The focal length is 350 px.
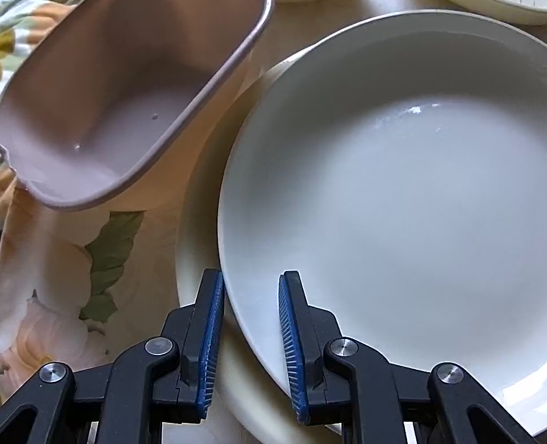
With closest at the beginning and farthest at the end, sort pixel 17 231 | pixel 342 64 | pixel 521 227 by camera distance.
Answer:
pixel 521 227, pixel 342 64, pixel 17 231

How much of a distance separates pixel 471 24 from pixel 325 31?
9.9 cm

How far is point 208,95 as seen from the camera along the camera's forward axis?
118 millimetres

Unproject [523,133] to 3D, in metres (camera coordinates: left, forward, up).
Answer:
(-0.121, 0.134, 0.039)

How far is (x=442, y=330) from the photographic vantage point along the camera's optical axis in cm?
11.9

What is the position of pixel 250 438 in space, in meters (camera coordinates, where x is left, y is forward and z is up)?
(0.008, 0.131, -0.094)

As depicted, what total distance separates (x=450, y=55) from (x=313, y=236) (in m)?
0.110

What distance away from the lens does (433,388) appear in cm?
6.9

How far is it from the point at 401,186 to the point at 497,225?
0.152 feet

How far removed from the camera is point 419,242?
0.134 metres

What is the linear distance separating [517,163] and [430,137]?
0.146ft

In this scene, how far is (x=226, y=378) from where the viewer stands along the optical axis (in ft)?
0.365

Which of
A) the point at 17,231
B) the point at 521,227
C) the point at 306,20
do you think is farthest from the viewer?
the point at 306,20

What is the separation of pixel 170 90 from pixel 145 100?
0.71 inches

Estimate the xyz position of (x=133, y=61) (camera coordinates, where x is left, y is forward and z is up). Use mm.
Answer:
(96, 211, 109)

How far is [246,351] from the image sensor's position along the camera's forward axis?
115mm

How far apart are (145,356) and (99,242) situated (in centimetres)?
12.3

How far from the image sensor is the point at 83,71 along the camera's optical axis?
0.624 ft

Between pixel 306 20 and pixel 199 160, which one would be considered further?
pixel 306 20

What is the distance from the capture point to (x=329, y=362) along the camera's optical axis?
7.9cm

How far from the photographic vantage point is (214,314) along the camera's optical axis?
0.323 ft

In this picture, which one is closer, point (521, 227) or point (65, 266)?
point (521, 227)

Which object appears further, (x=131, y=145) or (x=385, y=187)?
(x=131, y=145)
